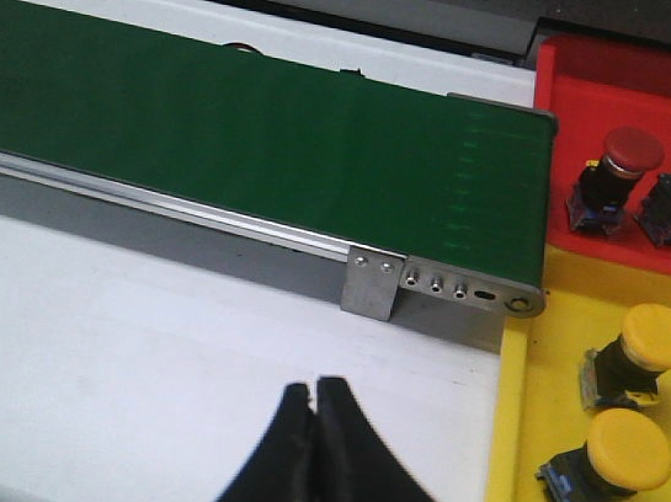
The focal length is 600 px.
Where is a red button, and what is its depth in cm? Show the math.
Position in the image: (632, 148)
Endpoints: (605, 149), (662, 149)
Span in pixels = 662 − 605 = 57 px
Physical span ≈ 3.6 cm
Depth = focal length × physical span / span in pixels = 600 × 3.6 / 57 = 37.9 cm
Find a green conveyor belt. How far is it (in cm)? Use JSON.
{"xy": [347, 156], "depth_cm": 39.3}
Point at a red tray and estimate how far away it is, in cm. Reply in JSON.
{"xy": [600, 85], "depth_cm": 55.3}
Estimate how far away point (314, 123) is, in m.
0.41
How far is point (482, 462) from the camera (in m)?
0.35
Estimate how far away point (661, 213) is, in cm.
43.2
